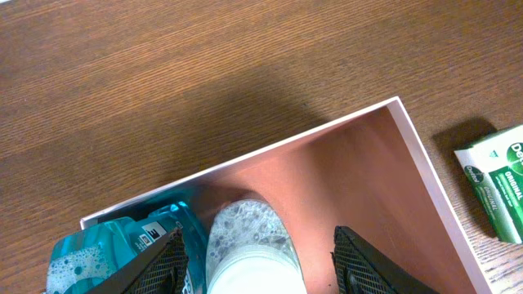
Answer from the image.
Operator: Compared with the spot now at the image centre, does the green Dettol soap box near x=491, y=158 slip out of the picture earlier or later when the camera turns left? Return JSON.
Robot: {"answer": "earlier"}
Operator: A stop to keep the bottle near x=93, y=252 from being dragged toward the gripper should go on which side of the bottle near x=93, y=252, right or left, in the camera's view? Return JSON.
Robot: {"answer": "right"}
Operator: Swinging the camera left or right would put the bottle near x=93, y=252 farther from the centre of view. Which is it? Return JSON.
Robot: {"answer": "right"}
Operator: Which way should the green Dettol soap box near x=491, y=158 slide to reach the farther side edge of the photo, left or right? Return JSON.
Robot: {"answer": "left"}
